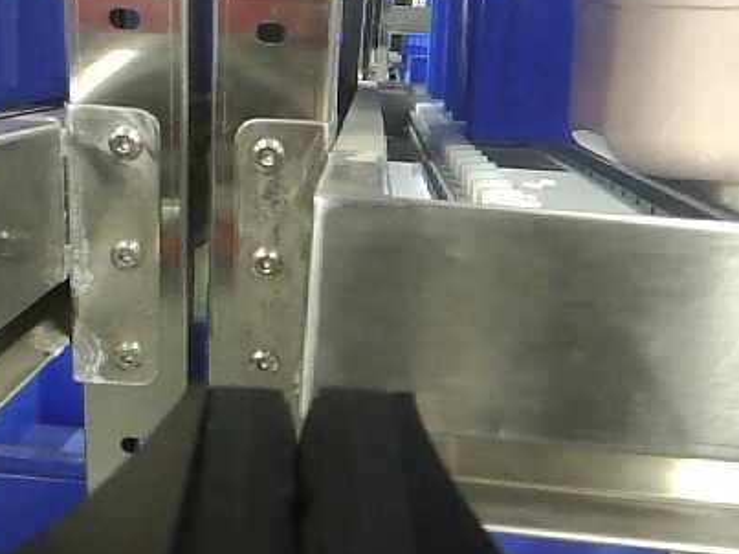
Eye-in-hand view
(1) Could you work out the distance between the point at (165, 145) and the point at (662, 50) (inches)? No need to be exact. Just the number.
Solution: 11
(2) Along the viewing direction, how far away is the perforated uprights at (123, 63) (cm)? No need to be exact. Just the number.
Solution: 35
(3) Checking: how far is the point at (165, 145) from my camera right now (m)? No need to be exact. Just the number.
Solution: 0.36
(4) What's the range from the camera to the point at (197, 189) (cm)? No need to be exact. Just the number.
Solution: 37
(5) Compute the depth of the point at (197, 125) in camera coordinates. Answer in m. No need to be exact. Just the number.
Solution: 0.35
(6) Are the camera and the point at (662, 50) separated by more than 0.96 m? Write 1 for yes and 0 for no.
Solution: 0
